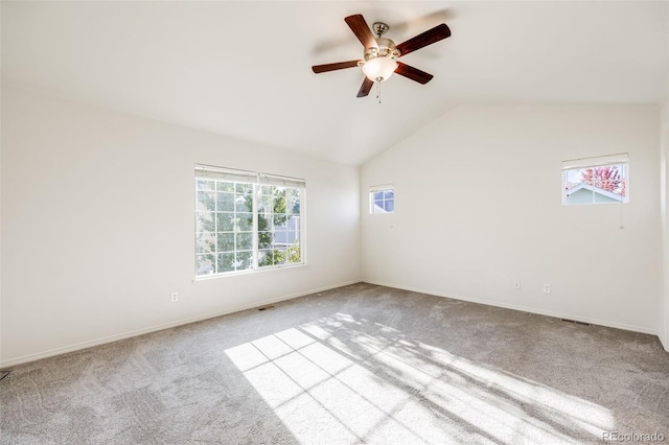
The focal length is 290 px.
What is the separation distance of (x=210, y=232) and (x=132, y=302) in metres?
1.17

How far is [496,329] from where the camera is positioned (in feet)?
10.8

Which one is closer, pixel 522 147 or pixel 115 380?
pixel 115 380

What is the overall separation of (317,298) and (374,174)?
2.65m

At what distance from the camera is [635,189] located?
3.19 m

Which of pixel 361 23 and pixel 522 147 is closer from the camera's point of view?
pixel 361 23

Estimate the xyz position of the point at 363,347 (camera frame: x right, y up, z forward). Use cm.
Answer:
(29, -125, 287)

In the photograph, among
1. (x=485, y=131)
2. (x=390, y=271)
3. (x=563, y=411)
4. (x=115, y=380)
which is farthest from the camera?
(x=390, y=271)

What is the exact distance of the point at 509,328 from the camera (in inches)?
131

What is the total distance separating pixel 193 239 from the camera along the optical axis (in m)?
3.65

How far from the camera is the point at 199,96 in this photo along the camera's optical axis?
3125 mm

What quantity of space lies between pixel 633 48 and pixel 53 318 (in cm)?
553

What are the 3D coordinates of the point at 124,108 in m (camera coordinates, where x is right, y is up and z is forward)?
(-2.26, 1.24, 3.09)

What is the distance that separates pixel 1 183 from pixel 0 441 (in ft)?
6.78

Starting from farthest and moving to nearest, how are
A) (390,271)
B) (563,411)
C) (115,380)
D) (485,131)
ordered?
(390,271) → (485,131) → (115,380) → (563,411)

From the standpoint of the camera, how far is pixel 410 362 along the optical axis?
2539 millimetres

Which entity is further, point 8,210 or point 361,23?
point 8,210

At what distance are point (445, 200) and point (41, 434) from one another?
496 centimetres

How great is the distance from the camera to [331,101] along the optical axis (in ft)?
12.0

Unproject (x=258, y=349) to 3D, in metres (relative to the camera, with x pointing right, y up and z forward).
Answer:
(-0.75, -1.26, 2.83)

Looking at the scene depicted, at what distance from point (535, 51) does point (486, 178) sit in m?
1.96

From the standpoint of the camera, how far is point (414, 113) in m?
4.41

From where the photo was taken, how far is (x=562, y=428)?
173 cm
